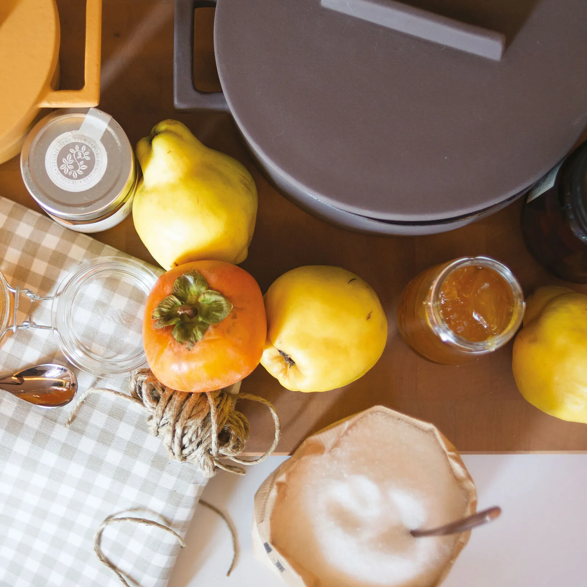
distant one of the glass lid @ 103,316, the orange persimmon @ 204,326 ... glass lid
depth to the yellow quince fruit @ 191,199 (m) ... 0.428
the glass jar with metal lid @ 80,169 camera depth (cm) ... 45.8
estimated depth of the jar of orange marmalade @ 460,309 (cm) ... 45.6
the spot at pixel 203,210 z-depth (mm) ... 429
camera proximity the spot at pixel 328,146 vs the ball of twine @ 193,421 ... spot at pixel 328,146
